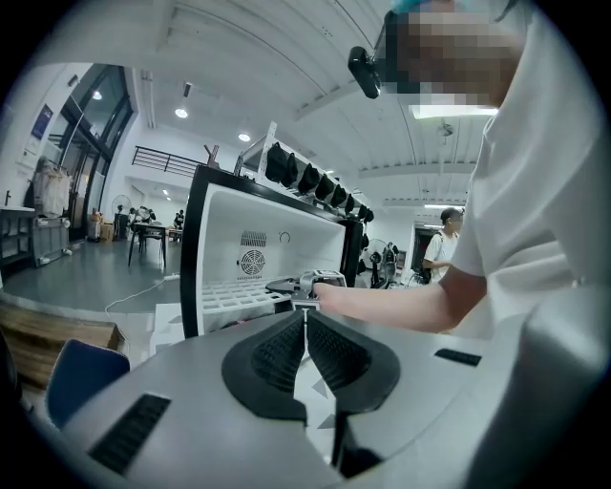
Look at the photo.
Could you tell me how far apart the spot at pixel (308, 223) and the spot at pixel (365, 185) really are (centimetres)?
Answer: 371.1 centimetres
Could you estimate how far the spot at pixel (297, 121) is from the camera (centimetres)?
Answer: 159.9 centimetres
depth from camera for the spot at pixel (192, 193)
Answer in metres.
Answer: 0.155 metres
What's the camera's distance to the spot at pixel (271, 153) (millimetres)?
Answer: 846 millimetres
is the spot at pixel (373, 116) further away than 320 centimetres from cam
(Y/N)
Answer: N
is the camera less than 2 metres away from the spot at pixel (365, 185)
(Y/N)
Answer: N
